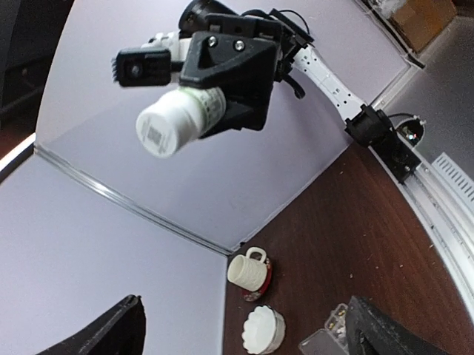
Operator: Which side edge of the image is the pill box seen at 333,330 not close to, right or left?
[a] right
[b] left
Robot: [b] left
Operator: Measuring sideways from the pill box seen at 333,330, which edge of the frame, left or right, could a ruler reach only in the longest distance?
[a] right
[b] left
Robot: [b] left
